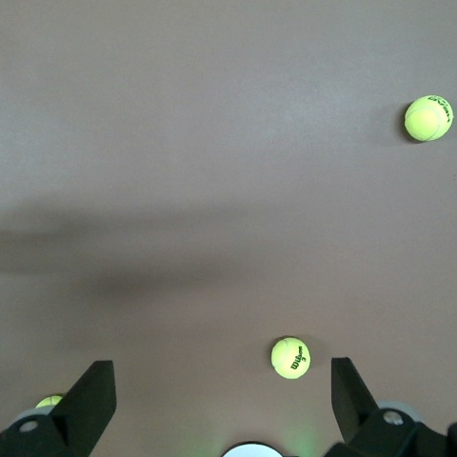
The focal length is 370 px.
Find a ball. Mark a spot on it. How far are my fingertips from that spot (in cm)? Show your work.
Where the fingertips would meet: pixel (223, 364), depth ≈ 16.4 cm
Ball: pixel (428, 116), depth ≈ 54.2 cm
Ahead = object depth − fingertip depth = 54.2 − 16.4 = 37.8 cm
Right of the fingertips ≈ 27.9 cm
Down from the fingertips ≈ -22.8 cm
Distance = √(ahead² + right² + down²) = √(37.8² + 27.9² + (-22.8)²) = 52.2 cm
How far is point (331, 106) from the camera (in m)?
0.59
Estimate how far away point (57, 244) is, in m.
0.66
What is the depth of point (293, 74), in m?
0.58
